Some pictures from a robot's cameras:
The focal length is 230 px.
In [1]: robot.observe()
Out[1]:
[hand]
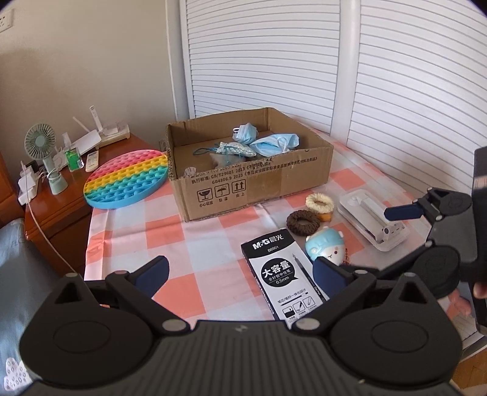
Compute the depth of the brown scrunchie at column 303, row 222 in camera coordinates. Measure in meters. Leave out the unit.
0.317
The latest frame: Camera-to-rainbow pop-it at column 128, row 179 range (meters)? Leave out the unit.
0.404
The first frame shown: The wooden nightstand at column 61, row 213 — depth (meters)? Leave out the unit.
0.452
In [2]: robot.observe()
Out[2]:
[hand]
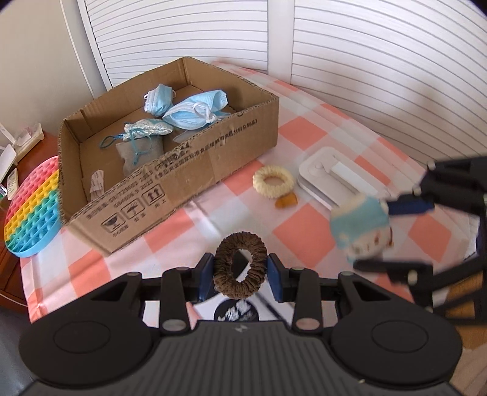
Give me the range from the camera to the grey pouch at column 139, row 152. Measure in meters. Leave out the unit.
0.251
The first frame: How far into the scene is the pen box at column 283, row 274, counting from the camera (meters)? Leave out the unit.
0.233
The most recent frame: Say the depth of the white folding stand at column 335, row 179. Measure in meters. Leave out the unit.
0.238
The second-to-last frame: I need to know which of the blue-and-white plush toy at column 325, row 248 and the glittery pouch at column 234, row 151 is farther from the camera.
glittery pouch
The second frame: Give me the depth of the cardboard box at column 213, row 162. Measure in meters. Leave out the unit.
0.231
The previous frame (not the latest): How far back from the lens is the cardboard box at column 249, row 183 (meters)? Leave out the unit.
0.321
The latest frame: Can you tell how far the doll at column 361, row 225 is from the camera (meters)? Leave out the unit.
0.140
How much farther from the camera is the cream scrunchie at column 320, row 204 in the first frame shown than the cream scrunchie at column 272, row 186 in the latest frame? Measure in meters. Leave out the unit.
0.102
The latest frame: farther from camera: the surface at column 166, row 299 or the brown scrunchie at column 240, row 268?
brown scrunchie at column 240, row 268
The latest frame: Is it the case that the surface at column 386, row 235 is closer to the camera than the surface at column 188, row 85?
Yes.
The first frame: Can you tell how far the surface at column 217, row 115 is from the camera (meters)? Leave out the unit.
0.489
